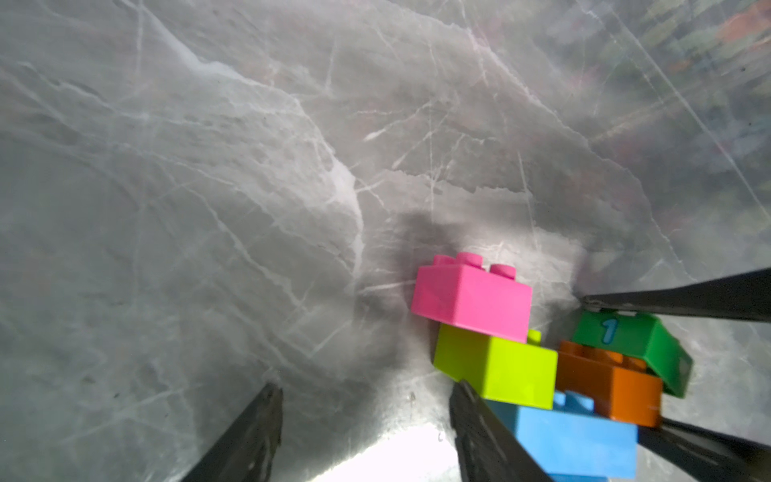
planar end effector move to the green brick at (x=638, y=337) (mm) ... 114 to the right, then 2 up
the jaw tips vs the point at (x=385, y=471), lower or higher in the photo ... higher
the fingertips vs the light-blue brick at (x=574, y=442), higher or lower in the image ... higher
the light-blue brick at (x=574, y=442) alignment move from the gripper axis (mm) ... 71 to the right, then 13 down
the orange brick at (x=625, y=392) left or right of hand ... right
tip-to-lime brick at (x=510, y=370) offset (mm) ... 47 to the right, then 10 up, then 1 forward
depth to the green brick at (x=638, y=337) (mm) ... 115
